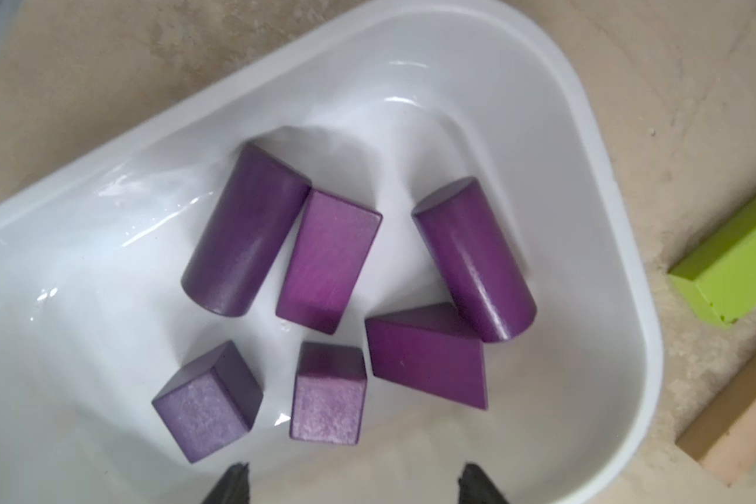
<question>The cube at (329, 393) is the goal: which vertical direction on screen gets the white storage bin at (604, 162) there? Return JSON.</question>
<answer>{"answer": "down"}</answer>
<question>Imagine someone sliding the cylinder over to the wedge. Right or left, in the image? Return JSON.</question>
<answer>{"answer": "right"}</answer>
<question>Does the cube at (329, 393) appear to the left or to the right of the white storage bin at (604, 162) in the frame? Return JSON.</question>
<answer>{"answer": "left"}</answer>
